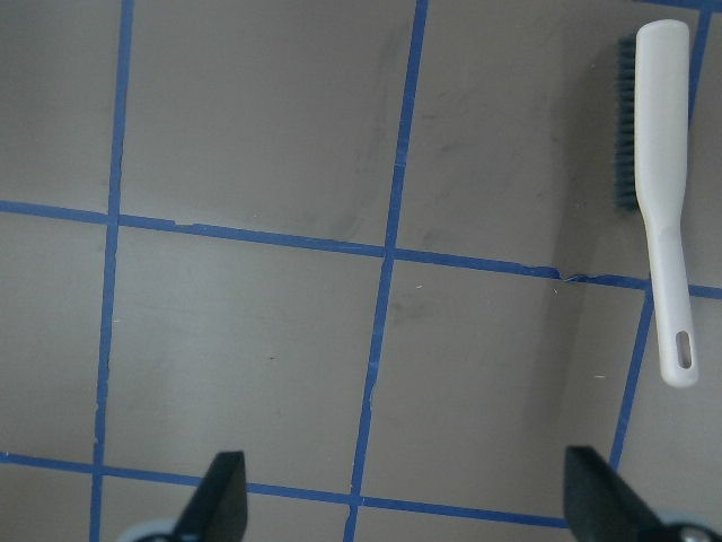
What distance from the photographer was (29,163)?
17.78 inches

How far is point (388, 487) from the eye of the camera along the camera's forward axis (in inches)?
19.56

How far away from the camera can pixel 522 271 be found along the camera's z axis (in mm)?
466

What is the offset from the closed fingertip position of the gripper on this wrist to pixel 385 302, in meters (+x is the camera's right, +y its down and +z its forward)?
(0.005, -0.029, 0.311)

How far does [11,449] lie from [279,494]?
0.846ft

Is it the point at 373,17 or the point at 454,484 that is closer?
the point at 373,17

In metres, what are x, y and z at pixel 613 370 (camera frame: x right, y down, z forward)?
(0.226, 0.095, 0.479)

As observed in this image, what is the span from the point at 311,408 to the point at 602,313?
280mm

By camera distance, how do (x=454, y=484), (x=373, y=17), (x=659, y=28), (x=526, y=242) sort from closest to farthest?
(x=659, y=28) → (x=373, y=17) → (x=526, y=242) → (x=454, y=484)

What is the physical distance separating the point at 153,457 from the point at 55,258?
0.674 feet

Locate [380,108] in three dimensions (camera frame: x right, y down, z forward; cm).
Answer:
(1.1, -13.5, 44.5)

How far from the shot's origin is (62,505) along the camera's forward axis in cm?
50.2

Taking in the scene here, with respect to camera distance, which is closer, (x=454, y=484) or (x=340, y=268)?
(x=340, y=268)

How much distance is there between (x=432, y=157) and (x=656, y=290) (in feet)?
0.683

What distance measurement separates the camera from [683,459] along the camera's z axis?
49.2cm

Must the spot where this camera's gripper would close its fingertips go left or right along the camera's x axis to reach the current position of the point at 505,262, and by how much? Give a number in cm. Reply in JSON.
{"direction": "right", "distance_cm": 11.2}

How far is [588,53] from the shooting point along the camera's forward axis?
0.437 m

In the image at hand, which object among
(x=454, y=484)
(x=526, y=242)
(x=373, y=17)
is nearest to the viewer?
(x=373, y=17)

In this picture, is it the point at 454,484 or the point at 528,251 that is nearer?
the point at 528,251

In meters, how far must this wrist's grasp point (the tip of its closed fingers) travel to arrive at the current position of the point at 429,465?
0.361

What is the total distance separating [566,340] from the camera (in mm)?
475

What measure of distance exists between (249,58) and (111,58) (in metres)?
0.117

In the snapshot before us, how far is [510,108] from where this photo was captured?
44.4 cm

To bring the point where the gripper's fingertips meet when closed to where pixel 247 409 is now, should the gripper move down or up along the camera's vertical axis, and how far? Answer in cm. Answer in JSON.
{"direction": "down", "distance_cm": 7.2}

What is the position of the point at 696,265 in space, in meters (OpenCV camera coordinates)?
(0.294, -0.001, 0.465)

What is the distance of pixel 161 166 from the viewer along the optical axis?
452 mm

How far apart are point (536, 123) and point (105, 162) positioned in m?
0.373
